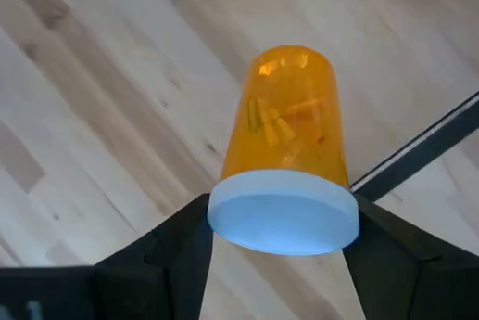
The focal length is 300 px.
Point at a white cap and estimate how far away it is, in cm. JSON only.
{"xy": [283, 212], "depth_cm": 8.1}
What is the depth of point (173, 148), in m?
0.354
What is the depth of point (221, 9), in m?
0.319
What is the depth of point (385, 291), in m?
0.074
